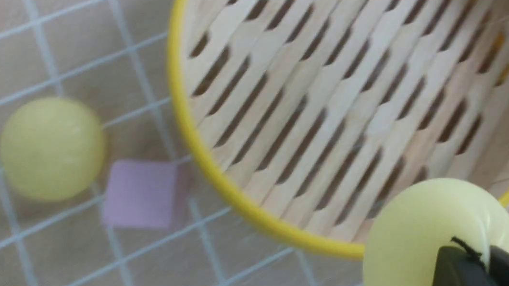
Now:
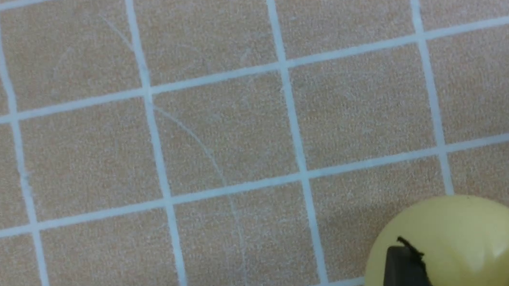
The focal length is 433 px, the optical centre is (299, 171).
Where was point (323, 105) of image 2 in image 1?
out of view
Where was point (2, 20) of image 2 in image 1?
out of view
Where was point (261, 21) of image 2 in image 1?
out of view
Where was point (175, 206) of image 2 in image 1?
out of view
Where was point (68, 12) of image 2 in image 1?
out of view
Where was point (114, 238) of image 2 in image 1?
out of view
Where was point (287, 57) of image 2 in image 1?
out of view
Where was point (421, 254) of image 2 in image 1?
on the gripper
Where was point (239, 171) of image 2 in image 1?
out of view
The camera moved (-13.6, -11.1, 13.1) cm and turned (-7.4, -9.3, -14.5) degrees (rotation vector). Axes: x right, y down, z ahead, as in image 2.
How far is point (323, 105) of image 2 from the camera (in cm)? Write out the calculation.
Match in image 1: out of view, so can't triangulate
Depth by eye ≈ 15.1 cm
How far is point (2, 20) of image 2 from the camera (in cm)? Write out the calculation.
Match in image 1: out of view, so can't triangulate
Depth by eye ≈ 15.6 cm
